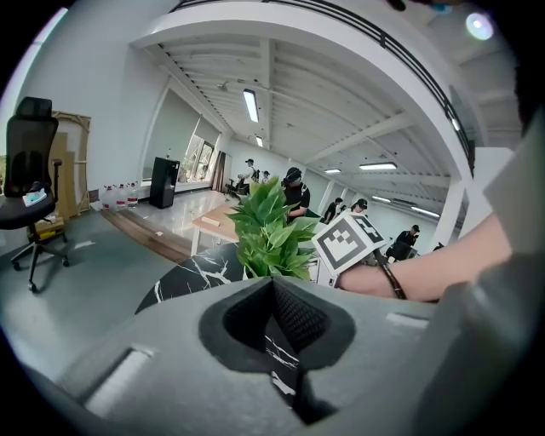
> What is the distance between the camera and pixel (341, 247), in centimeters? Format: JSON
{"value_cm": 16.2}
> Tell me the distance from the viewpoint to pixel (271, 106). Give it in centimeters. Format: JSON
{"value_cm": 229.6}
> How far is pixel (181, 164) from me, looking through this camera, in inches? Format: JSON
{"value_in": 132.6}
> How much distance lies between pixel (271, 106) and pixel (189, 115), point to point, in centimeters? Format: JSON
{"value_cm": 233.8}
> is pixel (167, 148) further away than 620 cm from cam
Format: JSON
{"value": false}
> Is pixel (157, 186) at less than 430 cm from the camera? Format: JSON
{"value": true}
